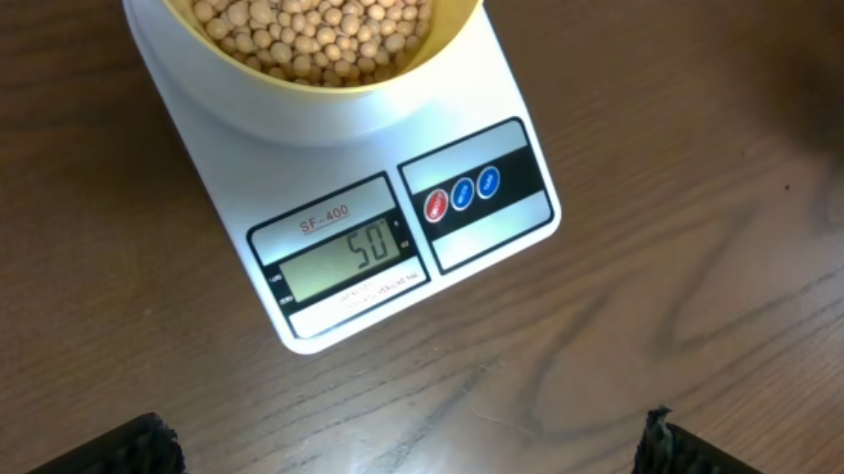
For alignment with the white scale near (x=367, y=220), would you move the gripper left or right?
left

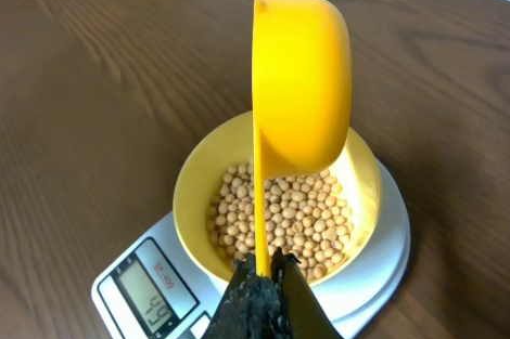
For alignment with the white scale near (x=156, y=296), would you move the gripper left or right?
left

